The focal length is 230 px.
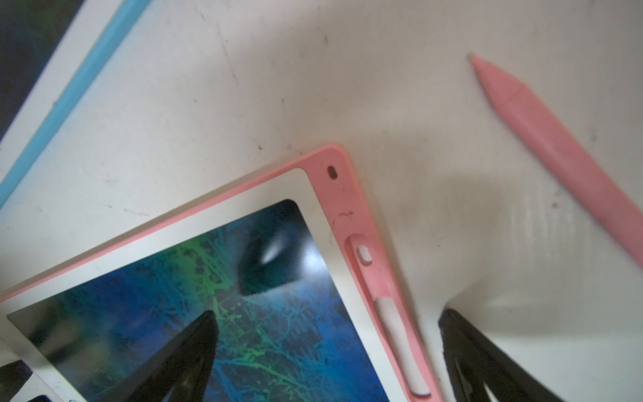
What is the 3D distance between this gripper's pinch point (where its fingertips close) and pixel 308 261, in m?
0.027

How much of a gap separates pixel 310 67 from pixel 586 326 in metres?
0.134

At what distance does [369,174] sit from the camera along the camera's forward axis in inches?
3.18

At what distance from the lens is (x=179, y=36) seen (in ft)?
0.256

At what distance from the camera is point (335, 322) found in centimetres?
10.3

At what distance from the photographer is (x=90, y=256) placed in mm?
119

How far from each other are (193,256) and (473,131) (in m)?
0.123

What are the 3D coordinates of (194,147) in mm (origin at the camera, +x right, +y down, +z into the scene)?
(-52, -19, 90)

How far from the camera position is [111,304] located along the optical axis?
0.127 meters

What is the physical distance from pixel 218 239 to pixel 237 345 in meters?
0.060

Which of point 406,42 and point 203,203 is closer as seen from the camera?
point 406,42

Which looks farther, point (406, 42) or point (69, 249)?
point (69, 249)

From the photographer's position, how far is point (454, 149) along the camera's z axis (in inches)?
2.90

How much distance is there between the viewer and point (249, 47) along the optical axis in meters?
0.075

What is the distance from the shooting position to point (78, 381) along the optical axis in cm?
15.8

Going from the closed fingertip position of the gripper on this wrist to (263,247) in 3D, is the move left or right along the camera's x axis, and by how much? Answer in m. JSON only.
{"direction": "left", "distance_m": 0.027}

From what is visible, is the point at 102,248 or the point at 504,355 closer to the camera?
the point at 504,355

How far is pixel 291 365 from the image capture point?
0.117 m

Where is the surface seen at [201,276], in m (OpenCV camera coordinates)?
(-0.059, 0.035, 0.109)

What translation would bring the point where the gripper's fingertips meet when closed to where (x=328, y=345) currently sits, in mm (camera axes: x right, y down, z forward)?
(2, 15, 13)

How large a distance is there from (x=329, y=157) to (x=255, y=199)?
35 mm

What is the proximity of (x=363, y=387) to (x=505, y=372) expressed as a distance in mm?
70

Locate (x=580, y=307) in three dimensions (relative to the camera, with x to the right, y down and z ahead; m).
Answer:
(0.094, 0.037, 0.082)

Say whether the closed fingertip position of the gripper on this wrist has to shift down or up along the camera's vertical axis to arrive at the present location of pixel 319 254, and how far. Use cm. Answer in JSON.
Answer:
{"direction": "up", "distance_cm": 2.9}

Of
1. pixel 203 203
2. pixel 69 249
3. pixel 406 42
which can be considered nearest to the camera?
pixel 406 42

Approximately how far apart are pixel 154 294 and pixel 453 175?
0.151 meters

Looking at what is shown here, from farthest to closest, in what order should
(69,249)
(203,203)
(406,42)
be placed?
(69,249), (203,203), (406,42)
